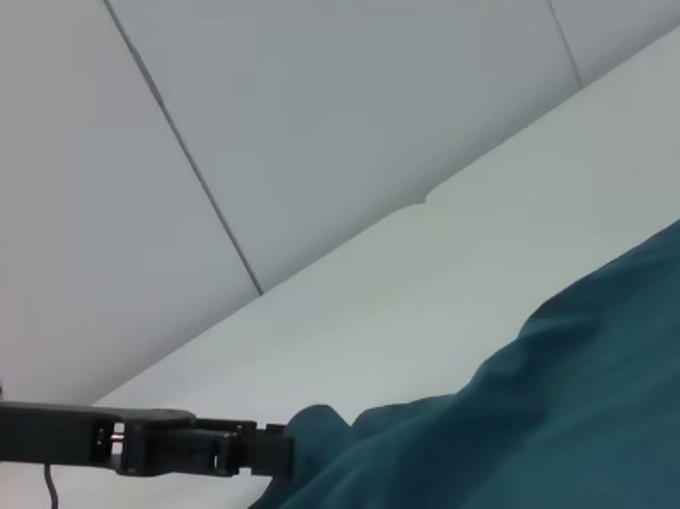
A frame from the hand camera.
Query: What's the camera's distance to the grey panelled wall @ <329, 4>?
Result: Estimated at 35.0 inches.
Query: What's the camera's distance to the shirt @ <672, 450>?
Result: Estimated at 17.2 inches.
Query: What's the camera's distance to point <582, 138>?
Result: Estimated at 34.2 inches.
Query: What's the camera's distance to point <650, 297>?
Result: Estimated at 22.0 inches.
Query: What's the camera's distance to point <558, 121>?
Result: Estimated at 36.9 inches.
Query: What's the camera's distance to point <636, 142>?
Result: Estimated at 31.5 inches.
